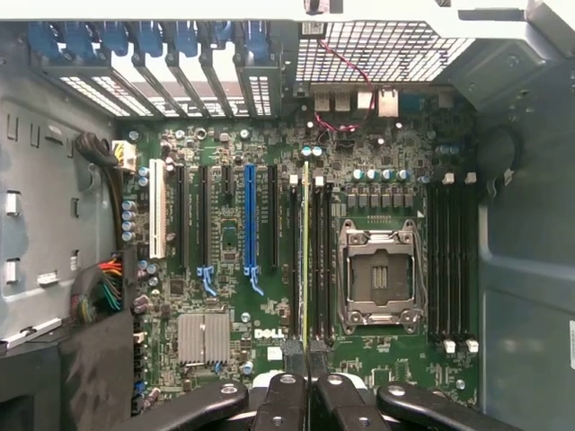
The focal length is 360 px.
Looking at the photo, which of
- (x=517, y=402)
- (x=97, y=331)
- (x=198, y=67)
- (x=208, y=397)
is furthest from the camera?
(x=517, y=402)

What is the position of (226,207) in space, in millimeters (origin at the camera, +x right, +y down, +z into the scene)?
(-54, -11, 320)

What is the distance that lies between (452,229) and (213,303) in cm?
22.7

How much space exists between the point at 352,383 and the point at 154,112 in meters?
0.27

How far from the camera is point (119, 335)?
0.27 metres

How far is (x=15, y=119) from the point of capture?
0.20m

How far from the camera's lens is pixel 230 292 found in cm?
31.9

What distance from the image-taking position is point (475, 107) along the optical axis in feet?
0.90

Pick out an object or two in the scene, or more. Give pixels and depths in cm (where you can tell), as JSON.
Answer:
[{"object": "empty processor socket", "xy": [378, 278], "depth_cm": 31.8}, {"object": "green motherboard", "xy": [225, 360], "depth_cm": 31.2}, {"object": "ram", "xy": [305, 260]}]

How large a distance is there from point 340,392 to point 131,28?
8.34 inches

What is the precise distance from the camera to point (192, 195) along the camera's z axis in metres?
0.32

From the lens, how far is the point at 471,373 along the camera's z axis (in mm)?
322

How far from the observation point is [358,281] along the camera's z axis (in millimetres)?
318

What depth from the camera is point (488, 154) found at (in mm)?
305

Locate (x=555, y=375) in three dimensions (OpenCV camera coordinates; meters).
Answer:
(0.179, 0.104, 0.233)

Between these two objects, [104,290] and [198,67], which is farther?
[104,290]

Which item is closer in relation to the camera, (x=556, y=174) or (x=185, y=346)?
(x=556, y=174)

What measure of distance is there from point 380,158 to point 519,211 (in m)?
0.12
